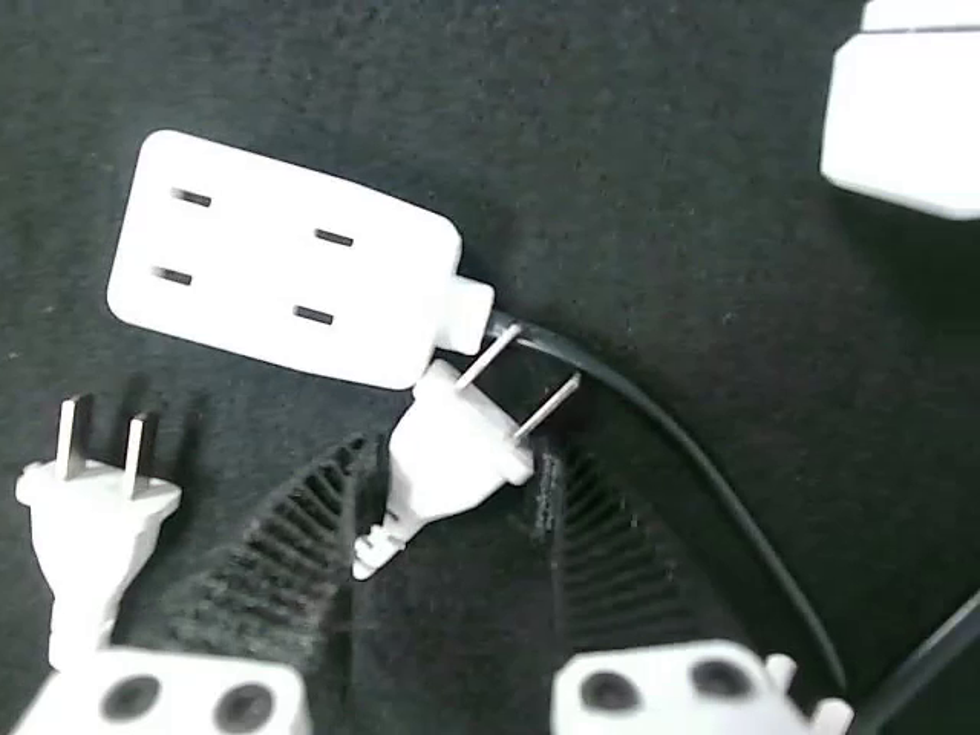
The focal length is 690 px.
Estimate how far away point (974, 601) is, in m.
0.110
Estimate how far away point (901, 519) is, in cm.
11.1
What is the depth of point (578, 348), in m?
0.112
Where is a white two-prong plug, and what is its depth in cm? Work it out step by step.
Pixel: (457, 444)
Edges: (396, 430), (500, 485)
Size in pixels = √((500 − 396)² + (485 − 430)²) = 118 px
Physical size ≈ 1.9 cm
Depth = focal length × physical size / size in pixels = 690 × 1.9 / 118 = 11.1 cm
